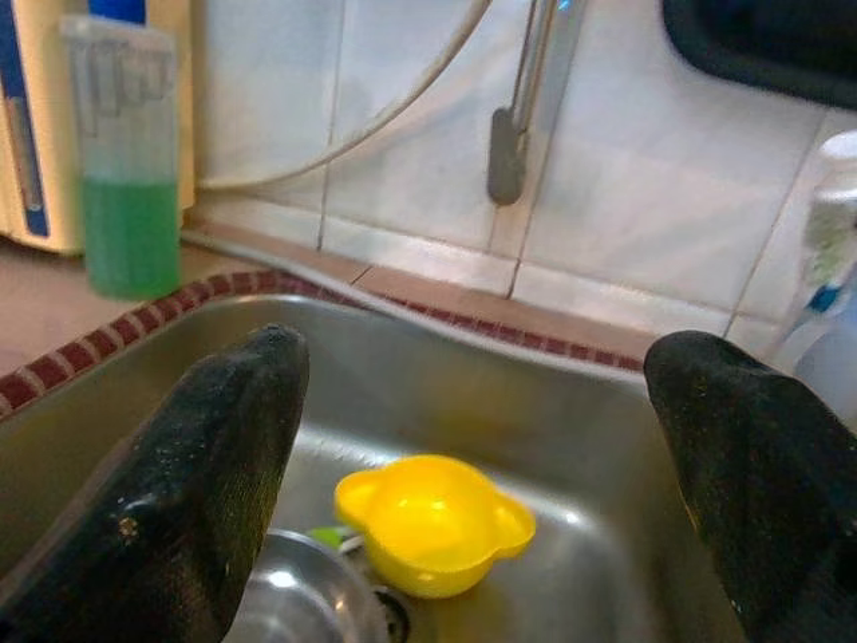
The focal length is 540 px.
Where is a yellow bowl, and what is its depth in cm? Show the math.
Position in the image: (433, 520)
Edges: (397, 460), (480, 582)
Size in the image = √((480 - 397)² + (582 - 460)²) = 148 px
Real size ≈ 10.7 cm
Distance = focal length · real size / size in the image = 540 · 10.7 / 148 = 39.0 cm
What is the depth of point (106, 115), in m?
0.31
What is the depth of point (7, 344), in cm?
30.3
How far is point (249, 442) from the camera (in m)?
0.07
